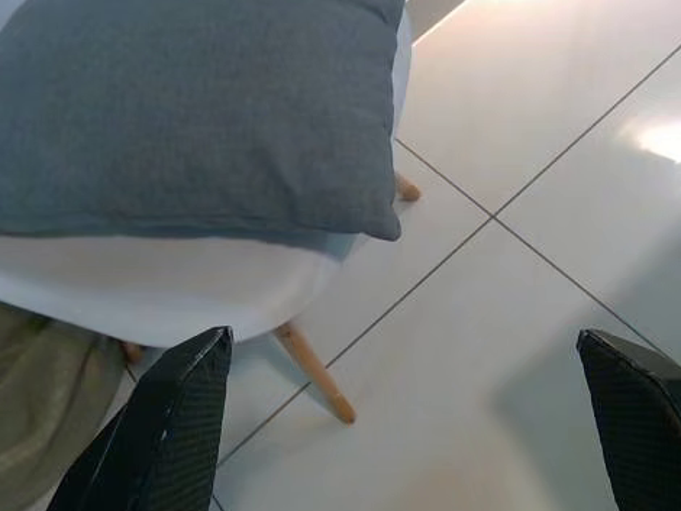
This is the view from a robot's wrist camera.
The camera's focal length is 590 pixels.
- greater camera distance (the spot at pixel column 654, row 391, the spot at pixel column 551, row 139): the spot at pixel column 551, row 139
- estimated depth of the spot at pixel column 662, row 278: 0.799 m
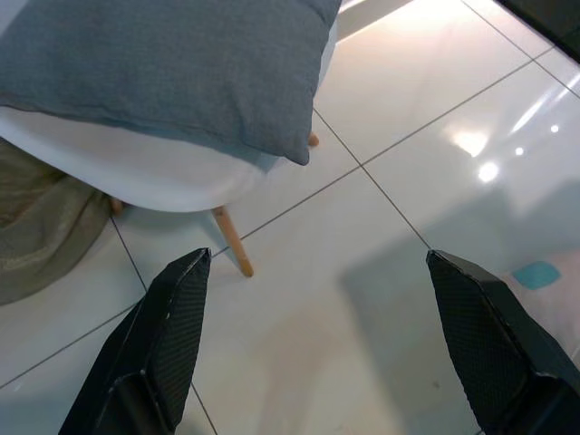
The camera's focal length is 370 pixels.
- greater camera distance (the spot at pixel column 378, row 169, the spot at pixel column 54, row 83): the spot at pixel column 378, row 169
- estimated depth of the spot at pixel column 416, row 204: 0.835 m
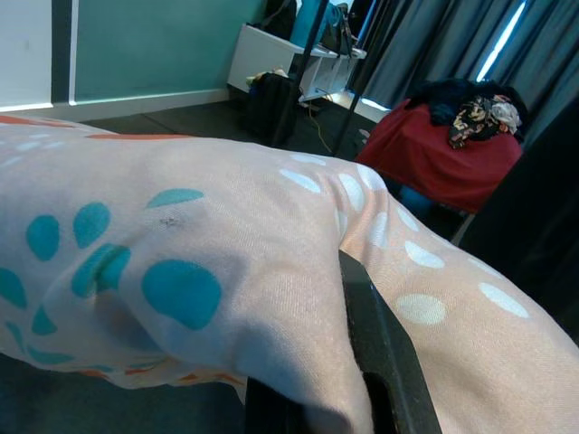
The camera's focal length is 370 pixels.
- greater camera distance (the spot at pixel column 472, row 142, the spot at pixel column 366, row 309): the spot at pixel column 472, row 142
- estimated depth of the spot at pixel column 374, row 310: 0.072 m
